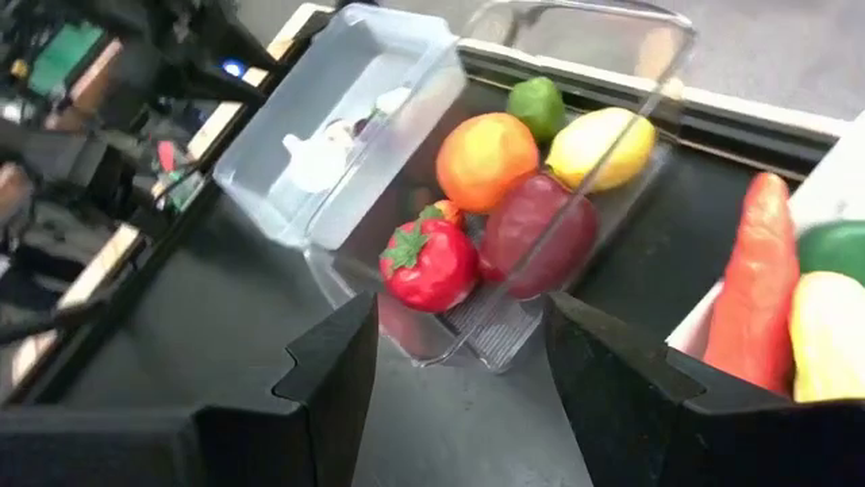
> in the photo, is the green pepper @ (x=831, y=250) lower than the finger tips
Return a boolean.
False
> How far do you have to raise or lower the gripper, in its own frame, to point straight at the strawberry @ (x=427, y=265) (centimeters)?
Down by 6.2 cm
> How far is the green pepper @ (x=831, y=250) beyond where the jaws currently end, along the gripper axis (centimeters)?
7.4 cm
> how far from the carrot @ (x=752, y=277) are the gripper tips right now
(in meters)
0.127 m
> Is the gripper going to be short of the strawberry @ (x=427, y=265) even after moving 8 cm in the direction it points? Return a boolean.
True
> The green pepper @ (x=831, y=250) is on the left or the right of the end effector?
Right
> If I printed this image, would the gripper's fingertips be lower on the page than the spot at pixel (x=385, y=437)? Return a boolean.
False
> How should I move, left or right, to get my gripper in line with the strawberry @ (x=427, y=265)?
Left
